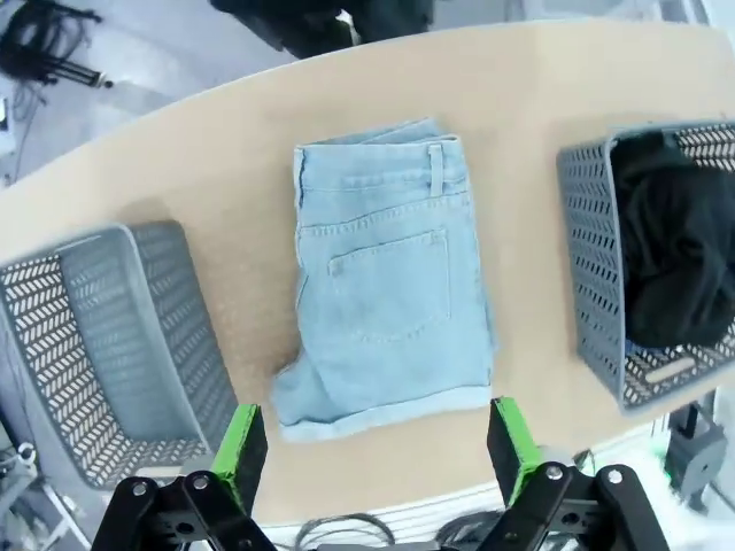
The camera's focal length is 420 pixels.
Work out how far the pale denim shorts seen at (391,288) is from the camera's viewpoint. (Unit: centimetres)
44.4 centimetres.
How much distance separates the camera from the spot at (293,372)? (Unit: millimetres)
452 millimetres.
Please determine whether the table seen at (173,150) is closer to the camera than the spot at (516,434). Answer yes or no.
No.
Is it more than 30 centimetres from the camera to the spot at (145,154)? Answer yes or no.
Yes.
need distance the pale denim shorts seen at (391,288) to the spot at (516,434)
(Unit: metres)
0.334 metres.
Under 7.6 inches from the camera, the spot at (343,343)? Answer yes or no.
No.
